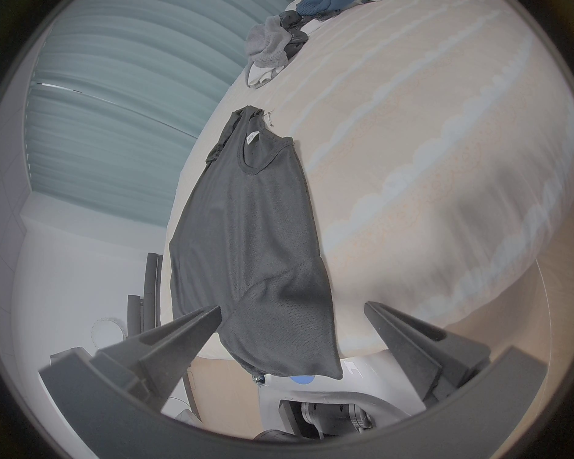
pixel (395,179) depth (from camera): 89mm
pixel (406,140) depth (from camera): 86mm
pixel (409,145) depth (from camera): 84mm
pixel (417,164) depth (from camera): 79mm
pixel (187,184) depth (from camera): 697mm
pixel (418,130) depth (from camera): 79mm
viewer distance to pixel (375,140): 103mm
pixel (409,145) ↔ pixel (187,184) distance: 863mm
